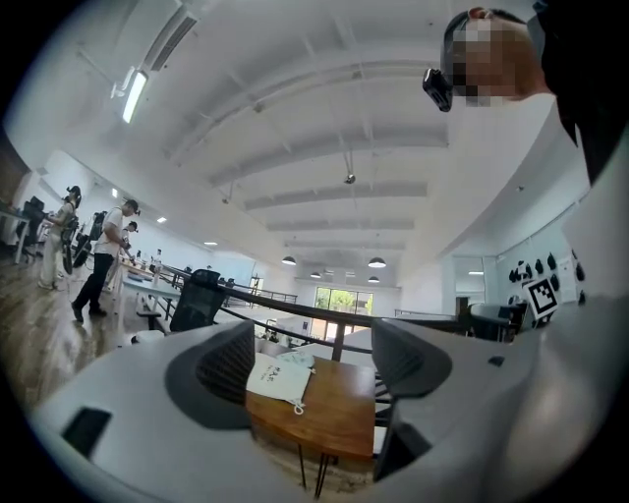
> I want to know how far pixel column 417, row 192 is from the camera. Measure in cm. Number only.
300.4
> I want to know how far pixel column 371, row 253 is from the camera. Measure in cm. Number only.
620.1
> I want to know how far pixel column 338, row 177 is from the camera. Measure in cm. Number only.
319.0
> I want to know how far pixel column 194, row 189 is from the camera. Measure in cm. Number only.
320.2
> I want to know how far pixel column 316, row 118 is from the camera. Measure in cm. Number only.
189.2
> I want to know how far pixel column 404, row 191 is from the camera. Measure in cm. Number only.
311.2
